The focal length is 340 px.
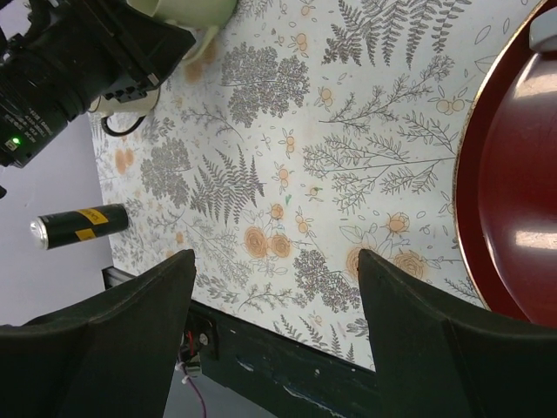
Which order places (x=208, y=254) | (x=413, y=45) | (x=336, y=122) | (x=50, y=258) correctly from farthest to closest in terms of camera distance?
(x=50, y=258) → (x=208, y=254) → (x=336, y=122) → (x=413, y=45)

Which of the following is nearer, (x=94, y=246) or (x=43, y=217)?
(x=43, y=217)

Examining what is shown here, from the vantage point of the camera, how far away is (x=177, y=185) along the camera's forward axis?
513 mm

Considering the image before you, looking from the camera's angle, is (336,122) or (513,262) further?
(336,122)

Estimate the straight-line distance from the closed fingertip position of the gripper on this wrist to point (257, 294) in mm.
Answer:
300

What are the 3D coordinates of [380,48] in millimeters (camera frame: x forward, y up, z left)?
(273, 132, -82)

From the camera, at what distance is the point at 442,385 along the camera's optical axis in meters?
0.071

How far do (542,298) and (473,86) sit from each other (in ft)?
0.497

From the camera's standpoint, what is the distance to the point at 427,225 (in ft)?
0.902

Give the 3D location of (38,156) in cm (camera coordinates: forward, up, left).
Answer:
(67.0, 11.2, 47.5)

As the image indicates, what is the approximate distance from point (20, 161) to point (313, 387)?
36.7cm

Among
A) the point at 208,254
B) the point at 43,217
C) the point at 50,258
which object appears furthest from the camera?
the point at 50,258

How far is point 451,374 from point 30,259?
2.644 feet

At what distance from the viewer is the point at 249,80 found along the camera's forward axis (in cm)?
37.6

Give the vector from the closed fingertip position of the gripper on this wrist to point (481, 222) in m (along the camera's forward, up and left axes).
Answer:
(0.093, 0.012, -0.146)

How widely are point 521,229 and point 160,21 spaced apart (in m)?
0.355

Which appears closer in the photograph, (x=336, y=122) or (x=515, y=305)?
(x=515, y=305)

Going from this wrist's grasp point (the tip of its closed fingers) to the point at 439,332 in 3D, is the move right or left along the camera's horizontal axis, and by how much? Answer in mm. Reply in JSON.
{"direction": "right", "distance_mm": 36}

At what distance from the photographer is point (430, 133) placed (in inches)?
10.24

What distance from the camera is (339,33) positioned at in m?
0.294

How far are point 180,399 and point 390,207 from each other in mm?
579

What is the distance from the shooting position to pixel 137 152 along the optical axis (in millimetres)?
579

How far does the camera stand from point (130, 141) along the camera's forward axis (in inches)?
23.13

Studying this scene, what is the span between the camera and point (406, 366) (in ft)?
0.299

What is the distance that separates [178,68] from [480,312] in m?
0.471

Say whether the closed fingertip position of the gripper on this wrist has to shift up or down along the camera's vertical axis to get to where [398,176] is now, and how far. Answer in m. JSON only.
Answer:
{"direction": "up", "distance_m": 0.049}

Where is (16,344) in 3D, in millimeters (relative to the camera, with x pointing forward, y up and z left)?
(49, -19, 38)
